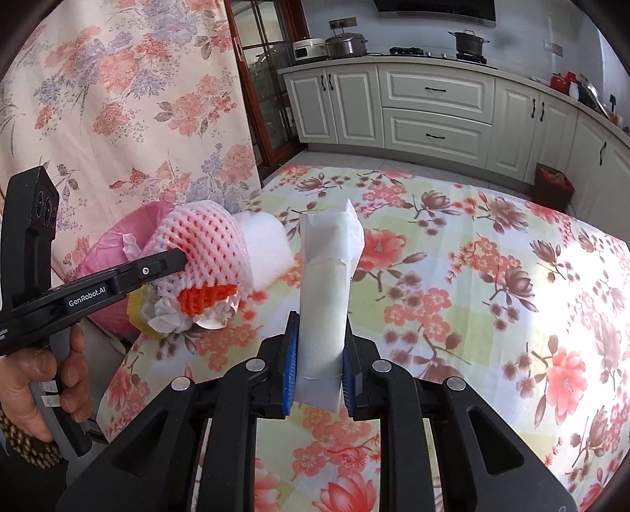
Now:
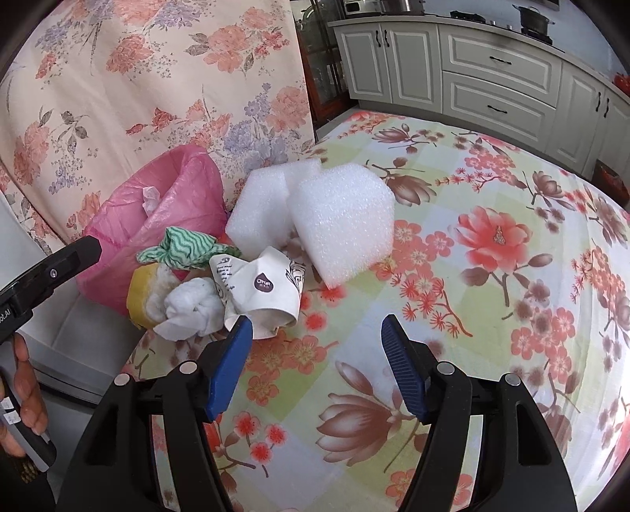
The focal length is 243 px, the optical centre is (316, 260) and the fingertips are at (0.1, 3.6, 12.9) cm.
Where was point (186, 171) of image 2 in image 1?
[161, 223]
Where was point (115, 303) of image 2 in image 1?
[111, 319]
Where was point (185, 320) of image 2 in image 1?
[168, 318]
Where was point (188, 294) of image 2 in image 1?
[169, 301]
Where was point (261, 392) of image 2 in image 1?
[217, 363]
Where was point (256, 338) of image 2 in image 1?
[213, 328]
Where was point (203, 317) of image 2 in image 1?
[178, 317]
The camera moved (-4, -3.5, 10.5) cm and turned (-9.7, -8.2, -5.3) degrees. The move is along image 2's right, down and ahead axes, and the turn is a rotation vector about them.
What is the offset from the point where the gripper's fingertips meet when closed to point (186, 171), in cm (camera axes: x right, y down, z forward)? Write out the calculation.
In image 1: (161, 223)
Lens distortion: too large to triangulate
Estimated depth ≈ 22.2 cm
Right of the camera ≈ -14.1 cm
Down from the camera ≈ -9.6 cm
From the fingertips = (right, down, depth) - fingertips = (-14.1, -9.6, 22.2) - (0.1, 3.6, 12.9) = (-14.2, -13.2, 9.3) cm
Is that point where the fingertips would close? no
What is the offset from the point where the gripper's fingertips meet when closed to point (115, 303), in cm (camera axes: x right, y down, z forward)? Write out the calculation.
In image 1: (111, 319)
Lens distortion: too large to triangulate
Estimated depth ≈ 20.8 cm
Right of the camera ≈ -23.5 cm
Down from the camera ≈ 5.0 cm
From the fingertips = (right, down, depth) - fingertips = (-23.5, 5.0, 20.8) - (0.1, 3.6, 12.9) = (-23.6, 1.4, 7.9) cm
Is that point where the fingertips would close? no
